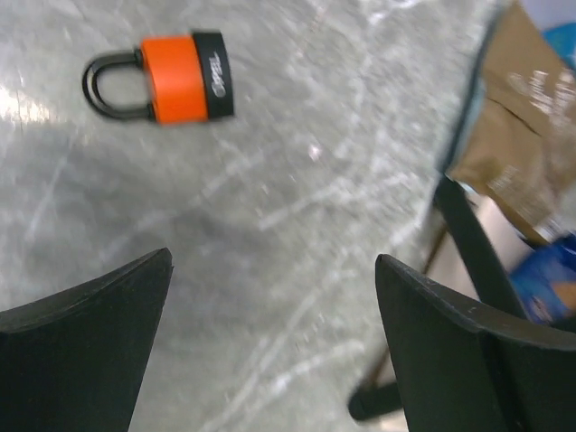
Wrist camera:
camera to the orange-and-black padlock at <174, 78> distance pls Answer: 0.178 metres
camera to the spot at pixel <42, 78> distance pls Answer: 0.166 metres
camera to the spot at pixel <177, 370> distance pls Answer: 0.228 metres
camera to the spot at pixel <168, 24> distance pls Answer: 0.192 metres
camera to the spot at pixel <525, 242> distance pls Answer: 0.434 metres
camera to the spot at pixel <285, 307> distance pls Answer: 0.269 metres
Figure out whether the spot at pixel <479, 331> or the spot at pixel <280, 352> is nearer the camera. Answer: the spot at pixel <479, 331>
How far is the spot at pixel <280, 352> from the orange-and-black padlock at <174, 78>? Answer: 0.206 metres
